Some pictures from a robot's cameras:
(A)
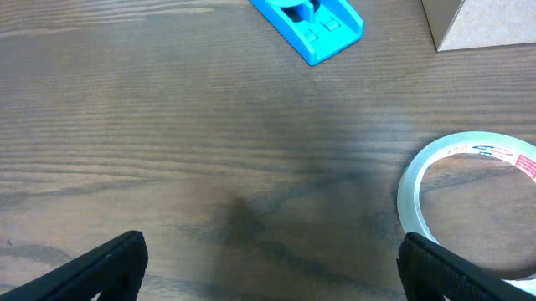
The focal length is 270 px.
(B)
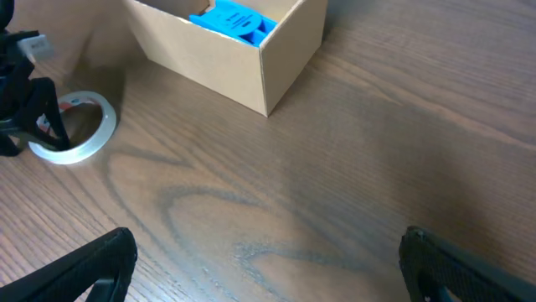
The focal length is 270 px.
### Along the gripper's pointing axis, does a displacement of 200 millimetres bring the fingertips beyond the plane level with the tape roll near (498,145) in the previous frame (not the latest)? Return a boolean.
true

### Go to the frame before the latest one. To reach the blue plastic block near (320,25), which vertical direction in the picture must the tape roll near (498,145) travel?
up

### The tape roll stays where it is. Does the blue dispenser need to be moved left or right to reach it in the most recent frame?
left

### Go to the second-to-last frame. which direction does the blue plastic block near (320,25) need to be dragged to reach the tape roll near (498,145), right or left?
right

